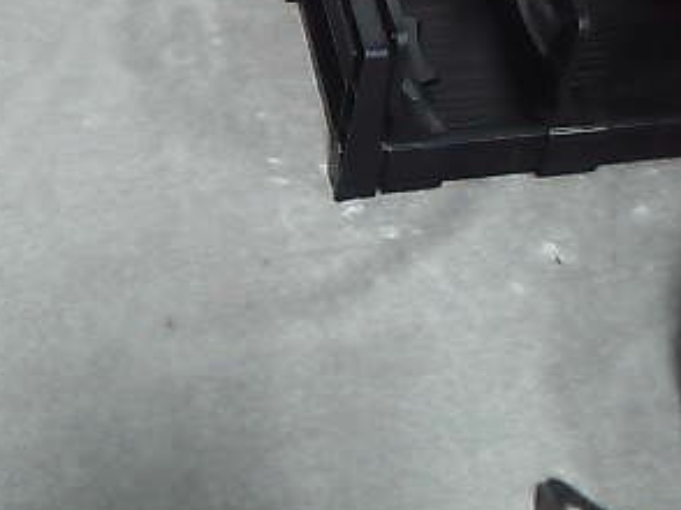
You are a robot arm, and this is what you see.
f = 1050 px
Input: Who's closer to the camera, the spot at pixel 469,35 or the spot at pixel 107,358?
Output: the spot at pixel 107,358
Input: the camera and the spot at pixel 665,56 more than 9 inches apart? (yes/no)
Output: yes
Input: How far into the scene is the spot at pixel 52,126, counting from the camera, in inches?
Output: 15.8 inches
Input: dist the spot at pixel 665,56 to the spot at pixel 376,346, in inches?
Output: 7.3 inches
